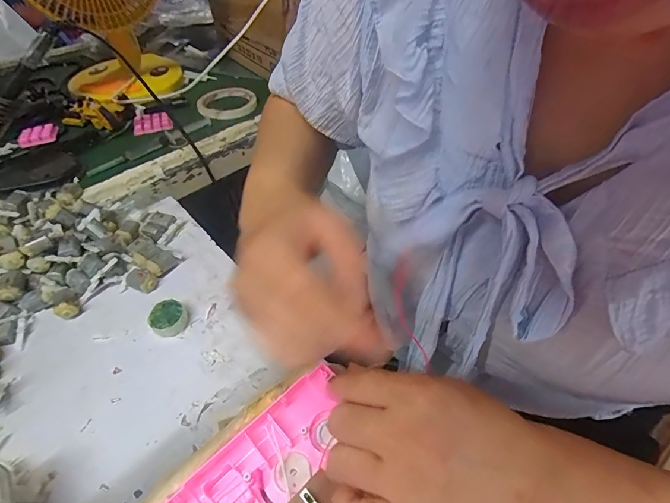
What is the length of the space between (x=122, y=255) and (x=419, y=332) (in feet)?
1.080

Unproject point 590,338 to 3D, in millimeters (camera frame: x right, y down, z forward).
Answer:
(143, 48, 209)

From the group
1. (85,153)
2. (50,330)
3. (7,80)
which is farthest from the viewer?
(7,80)

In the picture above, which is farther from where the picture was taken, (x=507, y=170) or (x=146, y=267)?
(x=146, y=267)

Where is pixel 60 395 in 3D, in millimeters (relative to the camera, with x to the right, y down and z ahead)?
(-233, 122, 316)

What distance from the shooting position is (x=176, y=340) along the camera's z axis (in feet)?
1.153

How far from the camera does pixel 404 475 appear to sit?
19.1 cm

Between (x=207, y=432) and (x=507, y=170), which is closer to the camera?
(x=507, y=170)

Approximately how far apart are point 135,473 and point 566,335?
12.28 inches

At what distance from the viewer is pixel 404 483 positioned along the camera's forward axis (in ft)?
0.629

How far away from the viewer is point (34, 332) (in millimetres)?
358

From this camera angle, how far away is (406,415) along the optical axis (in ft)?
0.654

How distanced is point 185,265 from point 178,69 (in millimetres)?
494

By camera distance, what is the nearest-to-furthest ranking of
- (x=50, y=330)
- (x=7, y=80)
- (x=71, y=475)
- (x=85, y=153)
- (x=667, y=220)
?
(x=667, y=220), (x=71, y=475), (x=50, y=330), (x=85, y=153), (x=7, y=80)

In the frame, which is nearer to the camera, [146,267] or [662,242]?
[662,242]

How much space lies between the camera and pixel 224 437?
0.254 m

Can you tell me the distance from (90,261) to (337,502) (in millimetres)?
337

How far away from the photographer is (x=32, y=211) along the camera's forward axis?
420mm

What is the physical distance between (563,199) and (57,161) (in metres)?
0.624

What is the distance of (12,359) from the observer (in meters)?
0.340

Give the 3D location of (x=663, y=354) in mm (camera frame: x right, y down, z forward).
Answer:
(171, 53, 194)

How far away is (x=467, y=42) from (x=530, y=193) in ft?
0.273

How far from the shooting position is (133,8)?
1.957ft
